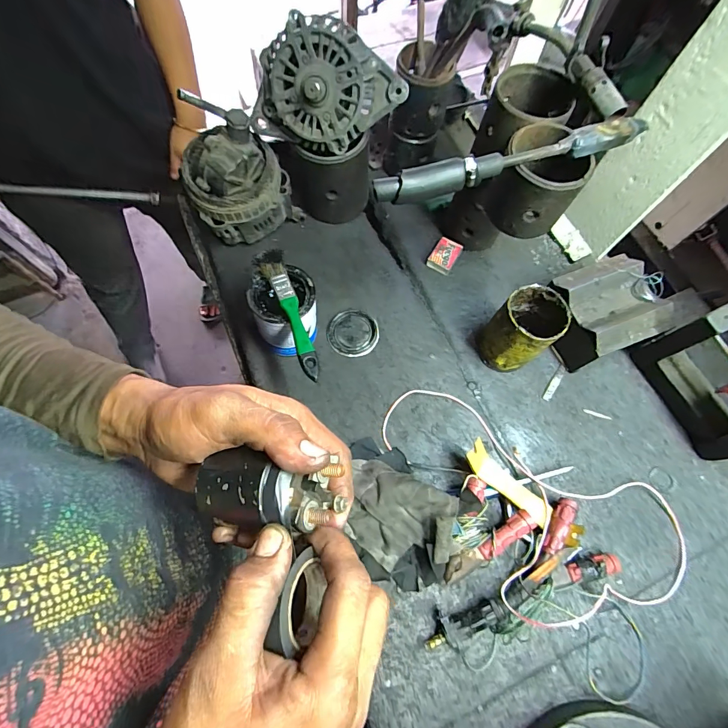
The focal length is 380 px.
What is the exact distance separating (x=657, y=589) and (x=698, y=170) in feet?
2.76

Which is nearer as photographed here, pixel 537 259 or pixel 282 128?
pixel 282 128

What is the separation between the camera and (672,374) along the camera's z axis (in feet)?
1.71

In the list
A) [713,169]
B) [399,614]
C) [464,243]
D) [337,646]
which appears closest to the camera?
[337,646]

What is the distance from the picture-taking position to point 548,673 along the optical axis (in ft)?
1.41

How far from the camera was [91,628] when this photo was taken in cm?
20.7

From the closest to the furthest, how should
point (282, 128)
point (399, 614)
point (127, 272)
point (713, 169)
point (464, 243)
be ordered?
point (399, 614) < point (282, 128) < point (464, 243) < point (713, 169) < point (127, 272)

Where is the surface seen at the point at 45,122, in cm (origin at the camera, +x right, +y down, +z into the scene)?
(-57.3, -43.5, 69.4)

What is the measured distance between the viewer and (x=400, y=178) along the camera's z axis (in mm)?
356

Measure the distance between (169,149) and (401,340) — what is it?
63.3 cm

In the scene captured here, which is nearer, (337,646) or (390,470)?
(337,646)

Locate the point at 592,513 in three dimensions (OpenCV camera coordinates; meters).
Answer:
(0.293, 0.192, 0.494)

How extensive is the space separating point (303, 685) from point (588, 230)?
86.8 centimetres

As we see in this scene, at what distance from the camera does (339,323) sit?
0.58m

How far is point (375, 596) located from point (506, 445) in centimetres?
35.9

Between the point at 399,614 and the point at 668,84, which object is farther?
the point at 668,84

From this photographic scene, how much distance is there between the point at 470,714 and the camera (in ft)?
1.36

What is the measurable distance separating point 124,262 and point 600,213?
1.14 m

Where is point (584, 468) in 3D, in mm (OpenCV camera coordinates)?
(293, 139, 510)

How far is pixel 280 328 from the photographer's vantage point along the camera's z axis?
0.48m

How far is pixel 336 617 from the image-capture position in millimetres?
179

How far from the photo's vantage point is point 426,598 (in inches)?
17.82

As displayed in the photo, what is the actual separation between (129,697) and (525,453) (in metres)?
0.46
